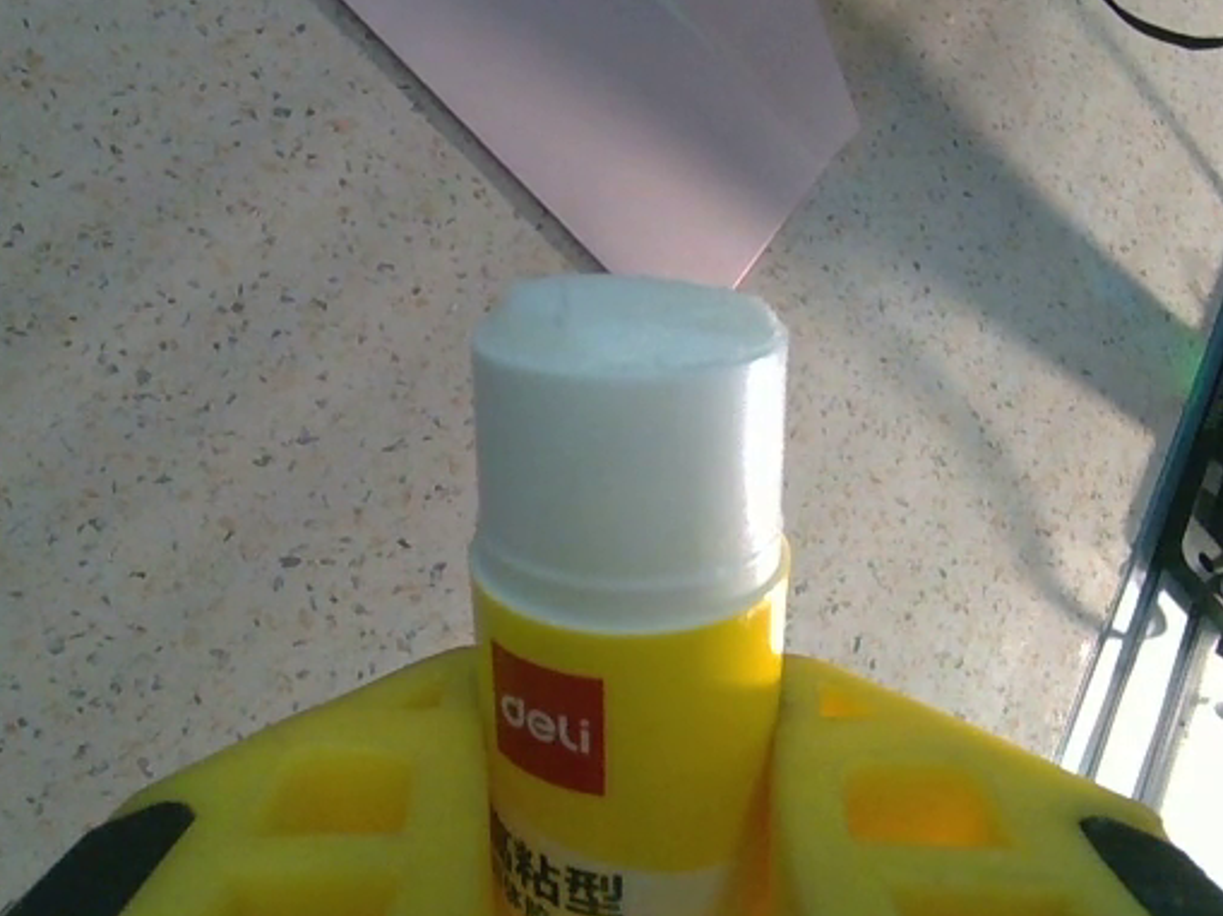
Does the width of the cap at (625, 393) fall short of 1.1 cm? Return a boolean.
Answer:
false
What camera-frame translation would place the cap at (625, 393) exactly where the yellow glue stick at (630, 556) is (left/right, up/down, forward/back)? [cm]
Answer:
right 0.0; down 1.1; forward 0.3
